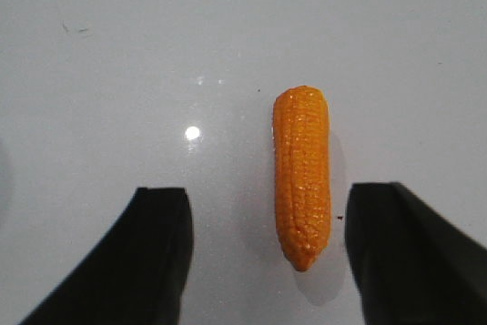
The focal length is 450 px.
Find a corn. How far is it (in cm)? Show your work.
Pixel: (300, 109)
Endpoints: (299, 87), (304, 270)
Size in pixels = √((304 - 299)² + (270 - 87)²) = 183 px
Real size ≈ 13.2 cm
Distance from the camera = focal length · real size / size in pixels = 450 · 13.2 / 183 = 32.5 cm
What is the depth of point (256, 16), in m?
0.454
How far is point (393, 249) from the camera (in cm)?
9.0
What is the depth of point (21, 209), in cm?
35.6
